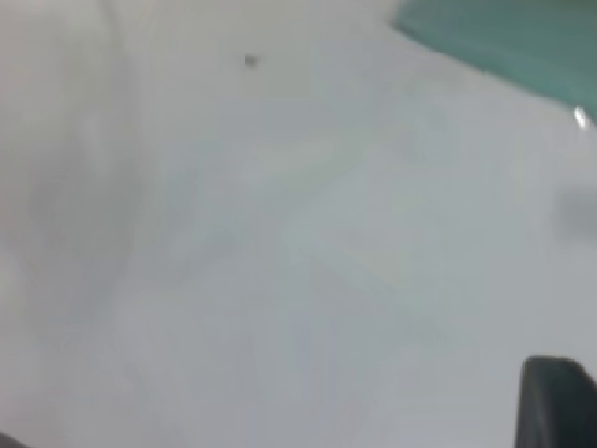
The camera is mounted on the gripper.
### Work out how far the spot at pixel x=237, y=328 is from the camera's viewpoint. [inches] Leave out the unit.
16.3

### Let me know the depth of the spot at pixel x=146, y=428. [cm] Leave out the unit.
44.3

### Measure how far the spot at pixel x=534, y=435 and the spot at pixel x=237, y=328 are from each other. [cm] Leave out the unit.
30.8

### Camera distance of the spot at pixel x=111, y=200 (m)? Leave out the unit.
0.433

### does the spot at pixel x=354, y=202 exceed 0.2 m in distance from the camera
Yes.

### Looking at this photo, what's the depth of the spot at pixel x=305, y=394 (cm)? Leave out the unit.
40.6

